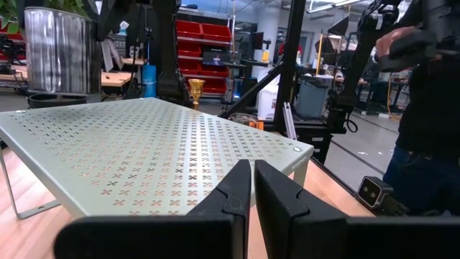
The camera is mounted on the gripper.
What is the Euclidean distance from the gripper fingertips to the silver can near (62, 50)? 0.263 meters
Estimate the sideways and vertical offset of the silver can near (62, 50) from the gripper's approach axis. 0.195 meters left; 0.053 meters up
